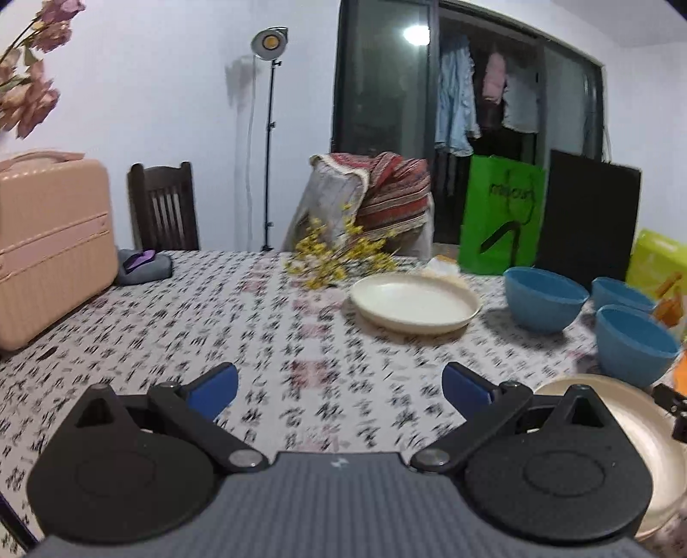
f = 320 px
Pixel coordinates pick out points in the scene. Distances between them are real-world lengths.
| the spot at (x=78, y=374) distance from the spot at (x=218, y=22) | 171 centimeters. |
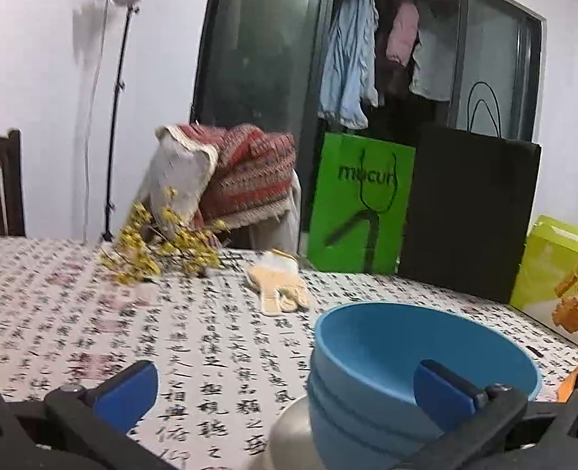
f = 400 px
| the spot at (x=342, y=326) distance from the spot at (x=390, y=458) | 12 centimeters. |
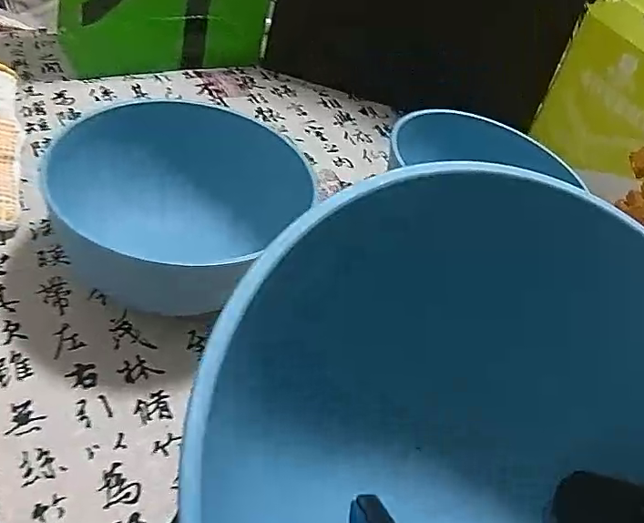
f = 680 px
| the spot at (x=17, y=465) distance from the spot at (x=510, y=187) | 26 centimeters. |
